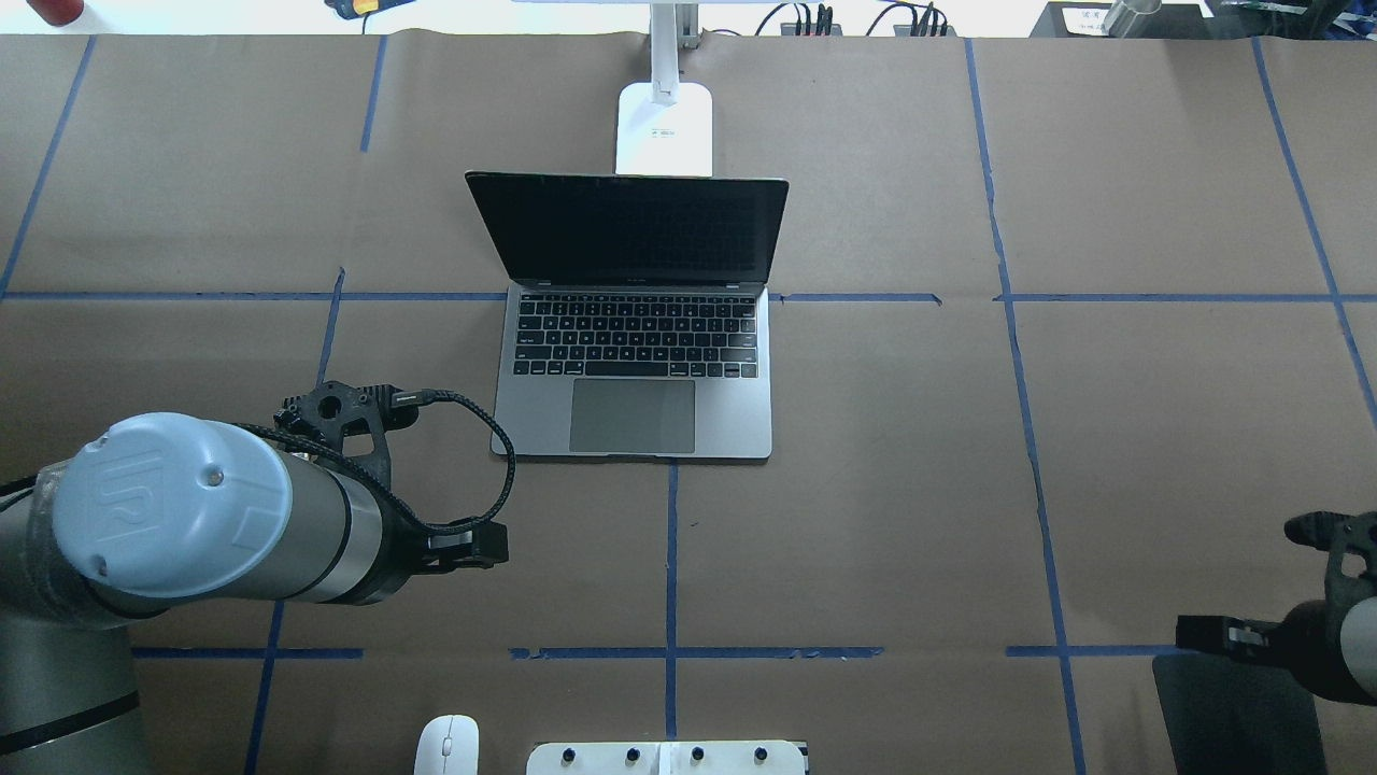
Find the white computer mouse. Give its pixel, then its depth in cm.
(448, 743), 70.5 cm
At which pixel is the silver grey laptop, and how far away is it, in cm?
(637, 319), 87.7 cm
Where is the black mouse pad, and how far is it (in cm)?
(1220, 719), 73.8 cm
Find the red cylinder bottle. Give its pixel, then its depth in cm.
(58, 13), 115.5 cm
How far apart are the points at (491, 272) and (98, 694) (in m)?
0.627
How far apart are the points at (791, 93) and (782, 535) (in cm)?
59.2
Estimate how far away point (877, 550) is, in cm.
79.3
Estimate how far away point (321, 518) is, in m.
0.377
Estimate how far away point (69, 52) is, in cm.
102.2
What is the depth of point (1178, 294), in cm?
90.2
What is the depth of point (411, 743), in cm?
71.9
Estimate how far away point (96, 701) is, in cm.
34.0
